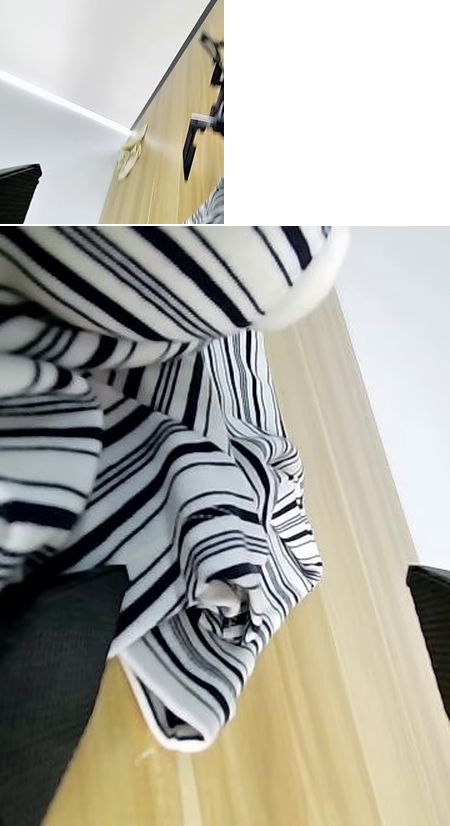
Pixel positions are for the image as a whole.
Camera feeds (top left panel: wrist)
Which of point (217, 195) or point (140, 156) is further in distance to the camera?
point (140, 156)

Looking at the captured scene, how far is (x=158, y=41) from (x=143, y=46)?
6.3 cm

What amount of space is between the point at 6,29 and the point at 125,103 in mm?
576

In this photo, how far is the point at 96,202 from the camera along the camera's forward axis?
2.986 ft

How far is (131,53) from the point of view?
0.978 m

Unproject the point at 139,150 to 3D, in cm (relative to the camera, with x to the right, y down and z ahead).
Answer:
(10.7, 15.4, 86.2)

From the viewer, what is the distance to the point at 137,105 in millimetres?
1113

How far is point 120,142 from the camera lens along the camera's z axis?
1.185 meters

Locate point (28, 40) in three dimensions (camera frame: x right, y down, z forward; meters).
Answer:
(-0.341, -0.291, 1.057)

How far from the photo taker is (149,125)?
921 mm

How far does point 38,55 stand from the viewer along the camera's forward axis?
1081mm

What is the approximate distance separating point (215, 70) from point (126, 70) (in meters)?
0.760

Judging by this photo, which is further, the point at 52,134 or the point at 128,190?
the point at 52,134

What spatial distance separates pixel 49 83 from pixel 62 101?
0.104 m

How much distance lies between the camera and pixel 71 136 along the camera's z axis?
1.096 metres

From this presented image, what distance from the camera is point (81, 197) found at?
2.953 ft

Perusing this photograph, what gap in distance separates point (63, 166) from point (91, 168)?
0.123 meters

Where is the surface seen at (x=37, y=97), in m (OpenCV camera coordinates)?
(-0.359, -0.061, 1.173)

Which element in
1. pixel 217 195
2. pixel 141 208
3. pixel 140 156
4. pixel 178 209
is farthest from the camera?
pixel 140 156

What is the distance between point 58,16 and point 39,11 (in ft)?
0.249

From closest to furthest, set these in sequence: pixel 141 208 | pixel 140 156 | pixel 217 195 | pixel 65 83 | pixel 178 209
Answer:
pixel 217 195, pixel 178 209, pixel 141 208, pixel 140 156, pixel 65 83

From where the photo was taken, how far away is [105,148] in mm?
1123

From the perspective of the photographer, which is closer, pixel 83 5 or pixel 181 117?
pixel 181 117
